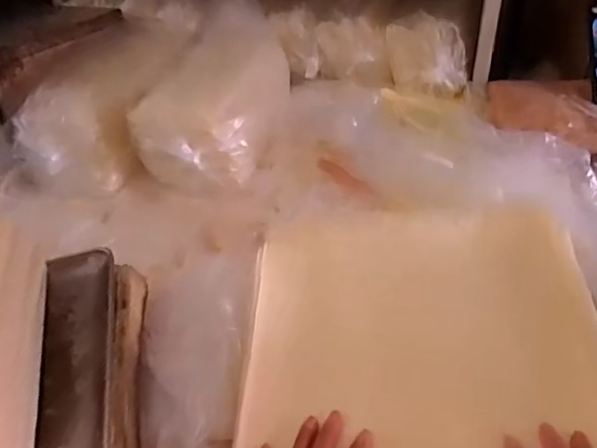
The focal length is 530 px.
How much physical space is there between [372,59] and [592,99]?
344mm

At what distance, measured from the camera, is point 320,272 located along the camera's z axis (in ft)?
1.990

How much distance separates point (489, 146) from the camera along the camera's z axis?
685mm

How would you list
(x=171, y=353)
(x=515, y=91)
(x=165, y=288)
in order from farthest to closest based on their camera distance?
(x=515, y=91), (x=165, y=288), (x=171, y=353)

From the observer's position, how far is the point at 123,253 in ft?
2.305

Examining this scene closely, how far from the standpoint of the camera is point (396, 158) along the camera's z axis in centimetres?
69.2

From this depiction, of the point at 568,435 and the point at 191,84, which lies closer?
the point at 568,435

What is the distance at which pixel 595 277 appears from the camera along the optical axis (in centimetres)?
53.4

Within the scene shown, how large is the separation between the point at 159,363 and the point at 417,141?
1.319 ft

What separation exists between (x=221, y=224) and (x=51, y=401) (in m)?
0.269

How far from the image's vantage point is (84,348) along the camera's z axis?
48.6 cm

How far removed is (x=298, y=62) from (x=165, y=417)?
22.37 inches

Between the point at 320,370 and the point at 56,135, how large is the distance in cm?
43.6

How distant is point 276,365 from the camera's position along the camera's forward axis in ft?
1.784

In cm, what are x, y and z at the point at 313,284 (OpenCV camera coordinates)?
(2.1, 6.2, 59.8)

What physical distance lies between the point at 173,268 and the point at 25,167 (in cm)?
27.2

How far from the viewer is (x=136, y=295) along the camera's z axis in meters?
0.568

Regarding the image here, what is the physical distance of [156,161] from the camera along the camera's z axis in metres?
0.705

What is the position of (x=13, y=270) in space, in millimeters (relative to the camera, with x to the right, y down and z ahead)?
(-219, 32, 465)

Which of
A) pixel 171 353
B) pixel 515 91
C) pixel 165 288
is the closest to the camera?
pixel 171 353

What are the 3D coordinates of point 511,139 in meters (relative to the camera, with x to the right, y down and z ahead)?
(0.293, -0.116, 0.689)

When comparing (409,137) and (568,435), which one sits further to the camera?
(409,137)

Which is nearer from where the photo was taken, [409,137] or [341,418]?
[341,418]
